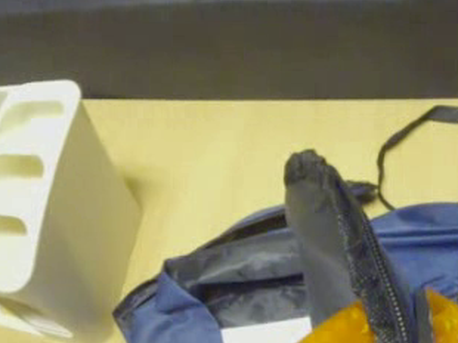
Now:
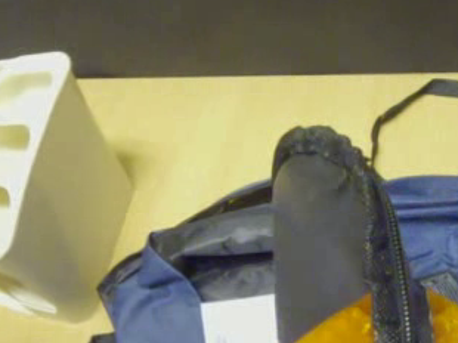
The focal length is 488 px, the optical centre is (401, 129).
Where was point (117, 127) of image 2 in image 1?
[123, 152]
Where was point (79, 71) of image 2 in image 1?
[86, 98]
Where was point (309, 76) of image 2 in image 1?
[315, 101]
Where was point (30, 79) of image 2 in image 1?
[39, 106]
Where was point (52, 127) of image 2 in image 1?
[65, 157]
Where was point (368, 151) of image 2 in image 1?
[375, 178]
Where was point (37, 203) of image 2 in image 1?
[53, 232]
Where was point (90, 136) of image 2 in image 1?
[99, 162]
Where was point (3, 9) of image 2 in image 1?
[3, 27]
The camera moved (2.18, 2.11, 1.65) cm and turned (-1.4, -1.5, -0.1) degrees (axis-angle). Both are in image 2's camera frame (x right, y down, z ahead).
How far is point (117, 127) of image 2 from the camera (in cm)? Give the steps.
In image 1: (123, 152)
Lens distortion: too large to triangulate
Estimated depth ~ 62.8 cm
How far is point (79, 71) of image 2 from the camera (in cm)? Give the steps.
In image 1: (86, 98)
Lens distortion: too large to triangulate
Estimated depth ~ 71.8 cm
